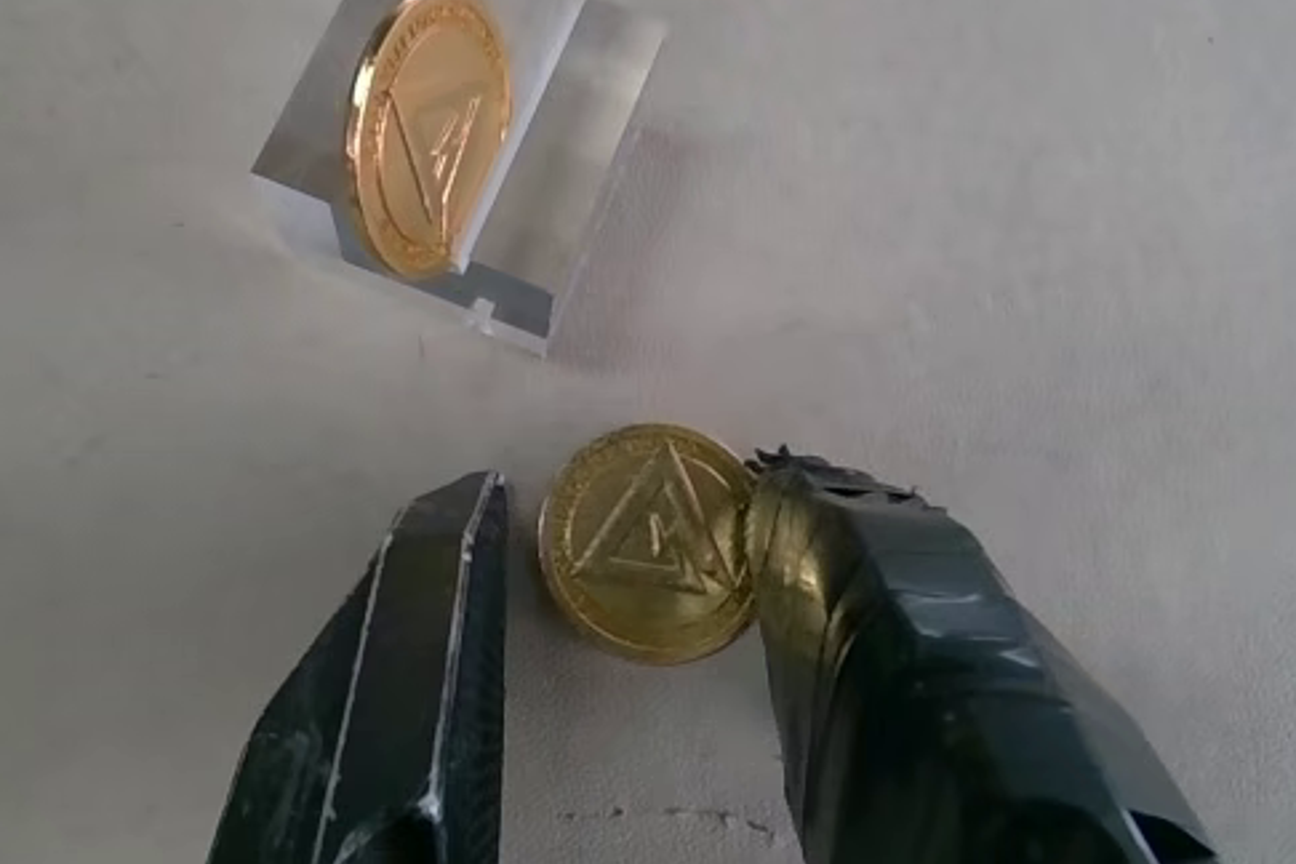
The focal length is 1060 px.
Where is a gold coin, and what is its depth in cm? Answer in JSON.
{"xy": [644, 561], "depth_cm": 9.7}
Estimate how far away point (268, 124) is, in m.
0.11
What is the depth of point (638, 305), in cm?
11.1
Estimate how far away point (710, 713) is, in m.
0.10
